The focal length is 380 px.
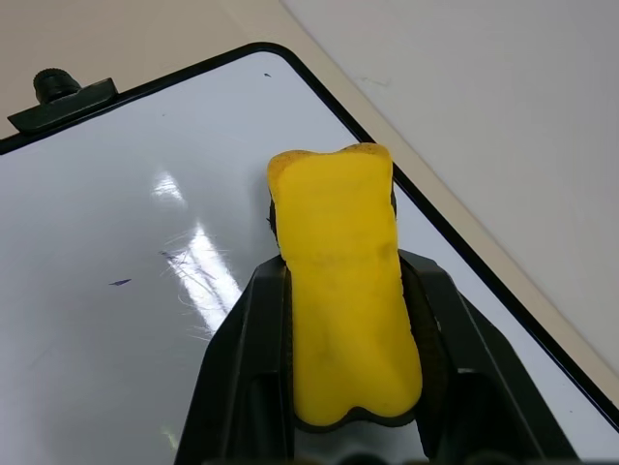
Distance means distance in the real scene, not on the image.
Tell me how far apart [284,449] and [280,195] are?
55 mm

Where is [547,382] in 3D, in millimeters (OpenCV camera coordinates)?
(64, 40, 100)

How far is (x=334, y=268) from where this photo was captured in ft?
0.27

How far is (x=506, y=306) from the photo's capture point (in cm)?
11.0

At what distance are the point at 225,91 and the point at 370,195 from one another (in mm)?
64

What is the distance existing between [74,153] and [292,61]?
0.258ft

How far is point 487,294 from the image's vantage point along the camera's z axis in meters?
0.11

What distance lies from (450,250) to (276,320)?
0.229 feet

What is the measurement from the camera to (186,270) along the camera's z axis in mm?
103

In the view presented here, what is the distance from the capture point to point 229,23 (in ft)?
0.50

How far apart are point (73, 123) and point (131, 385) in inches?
3.11

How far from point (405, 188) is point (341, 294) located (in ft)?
0.21

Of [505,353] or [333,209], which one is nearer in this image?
[505,353]

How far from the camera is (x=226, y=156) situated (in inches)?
4.61

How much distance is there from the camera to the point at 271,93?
0.13 m

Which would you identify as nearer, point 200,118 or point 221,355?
point 221,355

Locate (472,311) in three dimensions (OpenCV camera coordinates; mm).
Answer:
(32, 15, 72)

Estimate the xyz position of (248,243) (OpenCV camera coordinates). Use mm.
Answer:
(-16, 3, 110)

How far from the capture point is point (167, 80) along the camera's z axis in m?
0.12

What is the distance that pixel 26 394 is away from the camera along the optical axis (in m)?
0.09
